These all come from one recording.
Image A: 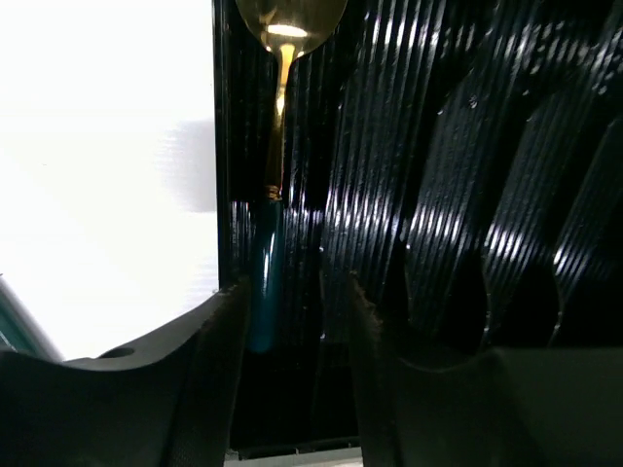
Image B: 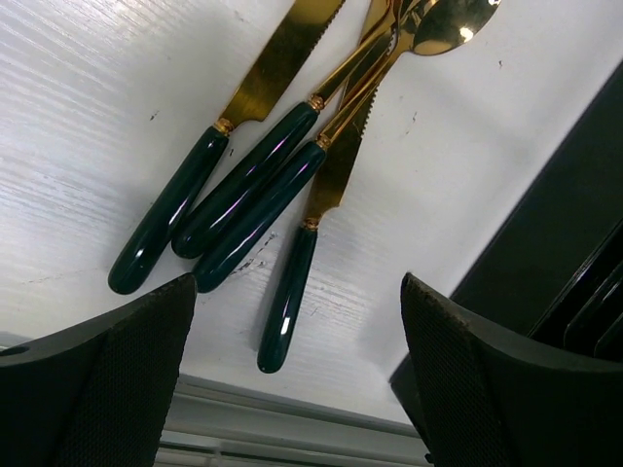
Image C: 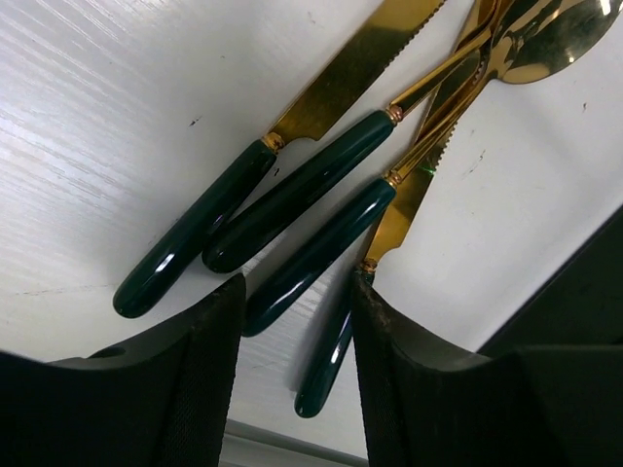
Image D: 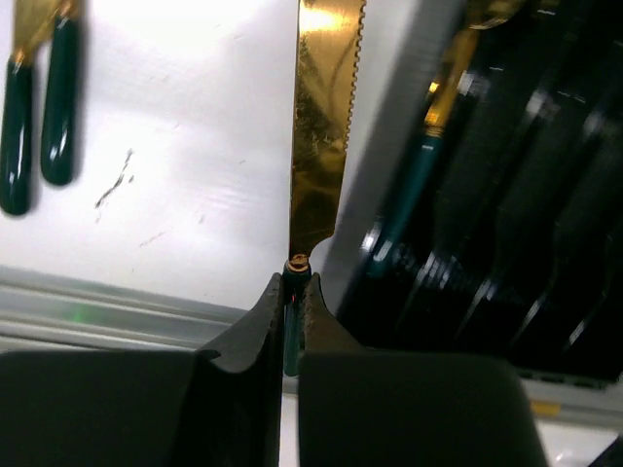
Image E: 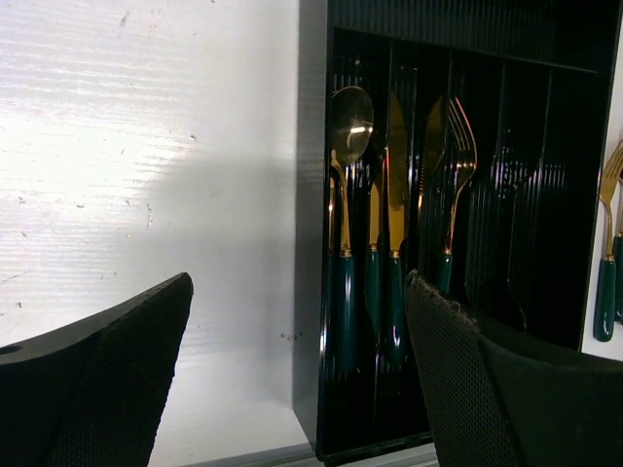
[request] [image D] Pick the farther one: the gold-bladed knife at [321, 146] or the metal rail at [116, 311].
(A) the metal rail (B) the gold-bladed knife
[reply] (A) the metal rail
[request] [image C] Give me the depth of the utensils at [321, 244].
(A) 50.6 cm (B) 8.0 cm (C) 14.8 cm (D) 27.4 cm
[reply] (C) 14.8 cm
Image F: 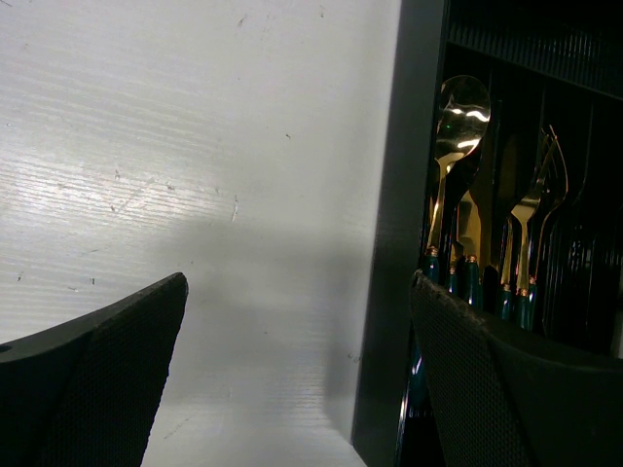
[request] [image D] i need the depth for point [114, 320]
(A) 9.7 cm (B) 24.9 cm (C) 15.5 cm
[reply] (B) 24.9 cm
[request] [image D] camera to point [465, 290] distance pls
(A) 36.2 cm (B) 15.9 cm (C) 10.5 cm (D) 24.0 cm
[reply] (D) 24.0 cm
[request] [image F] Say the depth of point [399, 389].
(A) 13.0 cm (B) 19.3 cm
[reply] (B) 19.3 cm
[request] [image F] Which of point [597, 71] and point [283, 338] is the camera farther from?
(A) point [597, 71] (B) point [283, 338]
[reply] (A) point [597, 71]
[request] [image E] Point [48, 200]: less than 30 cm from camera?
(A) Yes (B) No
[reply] (A) Yes
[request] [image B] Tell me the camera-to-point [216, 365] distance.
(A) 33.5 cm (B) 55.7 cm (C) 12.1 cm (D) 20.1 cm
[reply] (D) 20.1 cm
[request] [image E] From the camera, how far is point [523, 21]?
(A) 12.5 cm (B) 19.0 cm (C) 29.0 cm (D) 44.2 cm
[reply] (C) 29.0 cm
